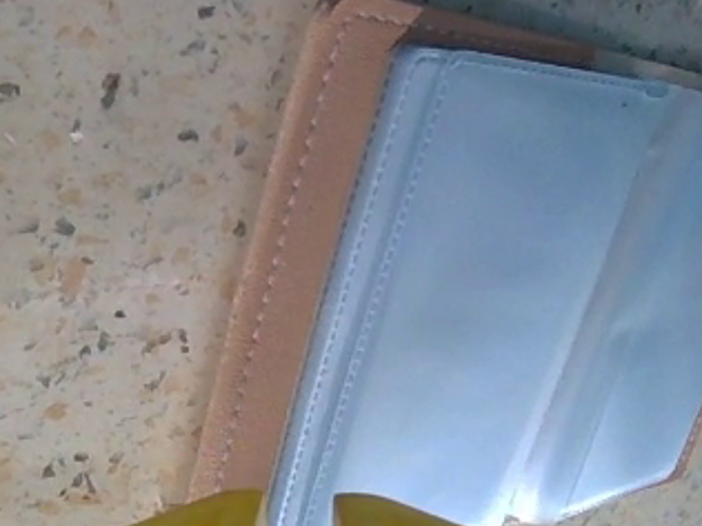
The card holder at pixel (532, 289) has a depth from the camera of 15.2 cm.
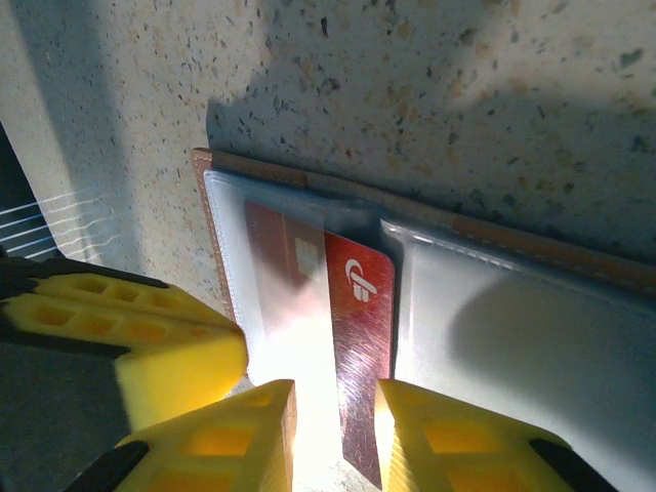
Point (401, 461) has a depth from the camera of 6.3 cm.
